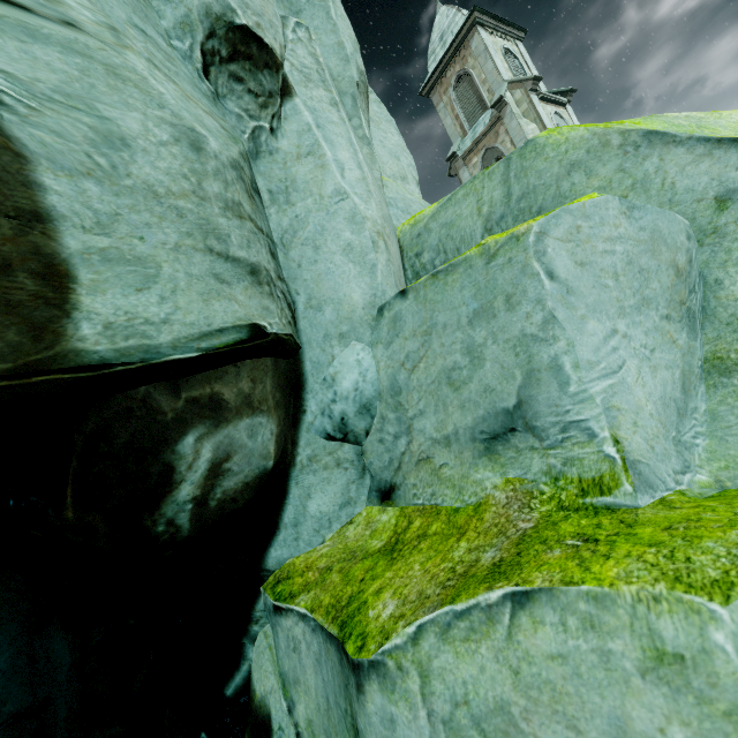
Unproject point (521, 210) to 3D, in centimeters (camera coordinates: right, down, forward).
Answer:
(97, -101, 235)

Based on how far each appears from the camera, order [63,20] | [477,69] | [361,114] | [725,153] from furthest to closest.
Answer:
[477,69]
[361,114]
[725,153]
[63,20]

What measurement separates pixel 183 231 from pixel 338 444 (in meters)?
1.23

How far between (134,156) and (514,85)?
28431 millimetres

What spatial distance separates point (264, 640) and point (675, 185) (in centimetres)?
343

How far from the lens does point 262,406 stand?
1.68m

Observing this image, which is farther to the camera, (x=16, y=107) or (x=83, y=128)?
(x=83, y=128)

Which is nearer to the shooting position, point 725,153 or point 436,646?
point 436,646

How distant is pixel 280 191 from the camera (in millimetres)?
1931

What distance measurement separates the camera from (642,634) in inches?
28.3

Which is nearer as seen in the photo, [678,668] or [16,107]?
[678,668]

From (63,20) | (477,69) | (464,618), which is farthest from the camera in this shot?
(477,69)

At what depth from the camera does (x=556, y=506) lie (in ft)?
4.07

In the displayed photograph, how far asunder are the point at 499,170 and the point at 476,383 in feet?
5.73

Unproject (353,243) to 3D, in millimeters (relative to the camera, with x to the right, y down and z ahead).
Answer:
(-83, -666, 1965)

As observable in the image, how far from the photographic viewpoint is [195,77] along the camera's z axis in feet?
5.41

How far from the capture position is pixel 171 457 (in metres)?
1.39

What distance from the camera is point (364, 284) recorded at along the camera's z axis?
1959 millimetres

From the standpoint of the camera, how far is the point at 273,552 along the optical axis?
6.81 ft

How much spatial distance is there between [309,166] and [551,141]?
1.53 metres

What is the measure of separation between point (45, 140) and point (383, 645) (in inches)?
65.5

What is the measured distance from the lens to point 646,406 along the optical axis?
1348mm

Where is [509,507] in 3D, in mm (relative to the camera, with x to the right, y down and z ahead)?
(502, 498, 1322)
